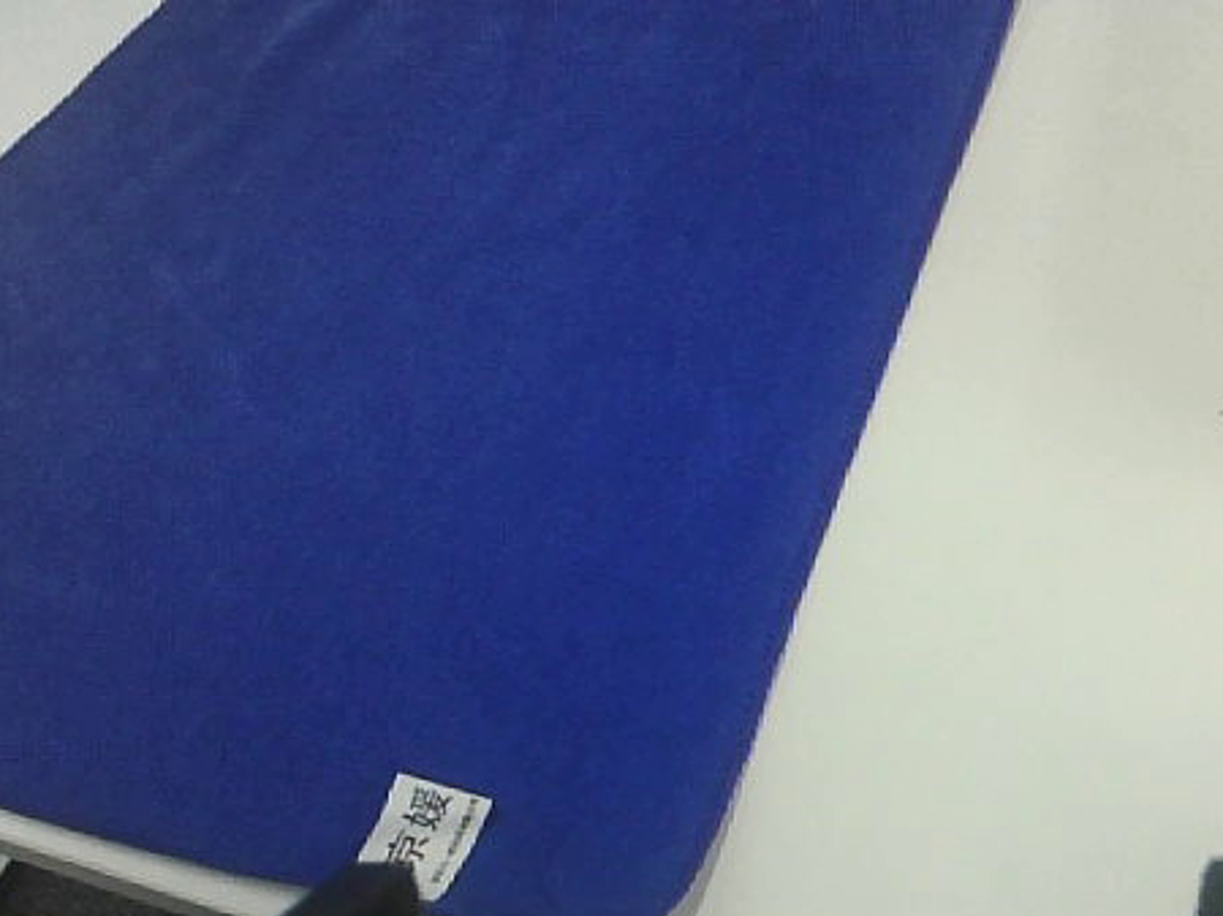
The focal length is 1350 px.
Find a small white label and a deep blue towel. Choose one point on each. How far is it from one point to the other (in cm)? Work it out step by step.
Small white label: pixel (430, 822), depth: about 35.0 cm
Deep blue towel: pixel (411, 354), depth: about 43.9 cm
Difference in the image plane: about 14.0 cm
Depth difference = 43.9 - 35.0 = 8.9 cm
Distance = sqrt(difference in the image plane^2 + depth difference^2) = sqrt(14.0^2 + 8.9^2) = 16.6 cm
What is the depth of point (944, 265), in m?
0.470
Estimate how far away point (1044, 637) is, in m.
0.388
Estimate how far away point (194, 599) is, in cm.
38.4
